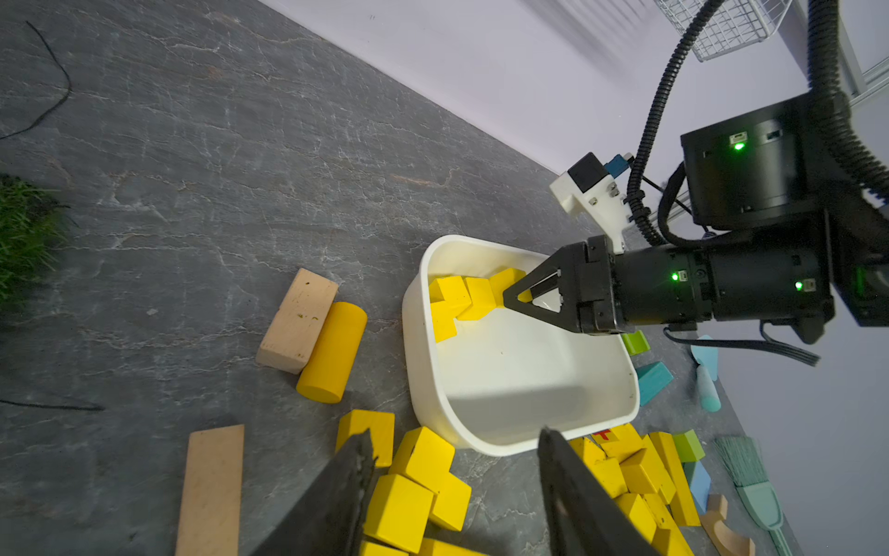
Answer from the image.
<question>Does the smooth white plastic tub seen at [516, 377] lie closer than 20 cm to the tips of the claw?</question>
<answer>No</answer>
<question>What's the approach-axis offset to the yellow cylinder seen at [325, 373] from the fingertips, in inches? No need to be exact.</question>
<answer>4 in</answer>
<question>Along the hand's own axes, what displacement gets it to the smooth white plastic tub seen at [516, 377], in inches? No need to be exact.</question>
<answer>3 in right, then 6 in down, then 7 in forward</answer>
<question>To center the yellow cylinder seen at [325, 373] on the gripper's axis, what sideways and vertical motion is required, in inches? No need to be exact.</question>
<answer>3 in left, then 2 in down</answer>
